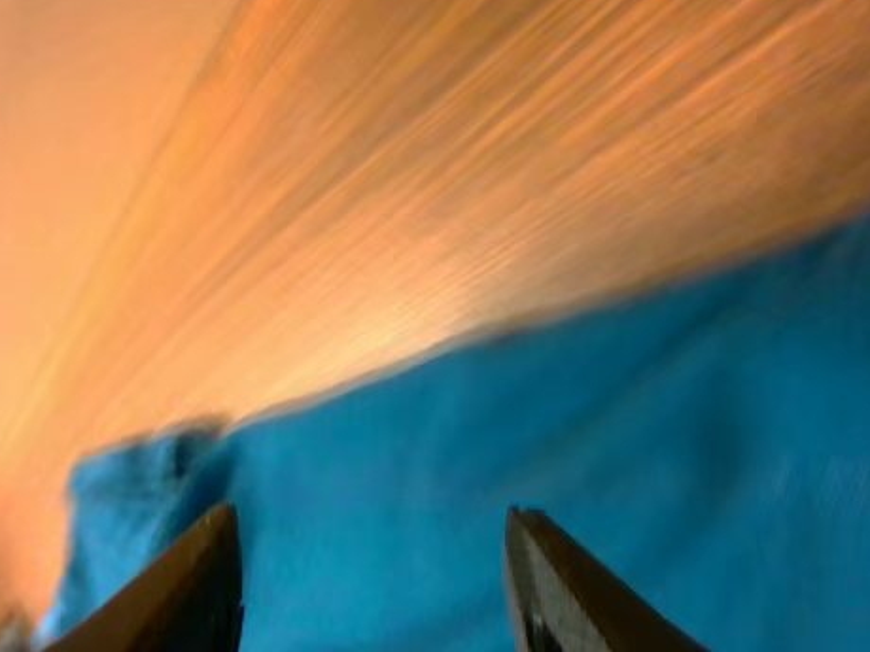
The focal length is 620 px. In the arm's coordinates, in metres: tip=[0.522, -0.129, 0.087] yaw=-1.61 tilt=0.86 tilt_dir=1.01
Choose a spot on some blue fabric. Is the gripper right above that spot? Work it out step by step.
Blue fabric: pixel (740, 424)
Going straight down, the gripper lands at: (633, 436)
Gap right in the picture ≈ 0.025 m
Gap up in the picture ≈ 0.008 m
Picture right, in the arm's axes = (cos(yaw), sin(yaw)) = (cos(-1.61), sin(-1.61)) = (-0.039, -0.999)
Picture up, in the arm's axes = (-sin(yaw), cos(yaw)) = (0.999, -0.039)
Move = gap right × picture right + gap up × picture up = 0.025 × (-0.039, -0.999) + 0.008 × (0.999, -0.039) = (0.007, -0.025) m
Goal = tip + move = (0.522, -0.129) + (0.007, -0.025) = (0.529, -0.154) m
Length of the move = √(0.007² + (-0.025)²) = 0.026 m
Lined up (within 0.02 m)? 0.026 ≥ 0.02, so no
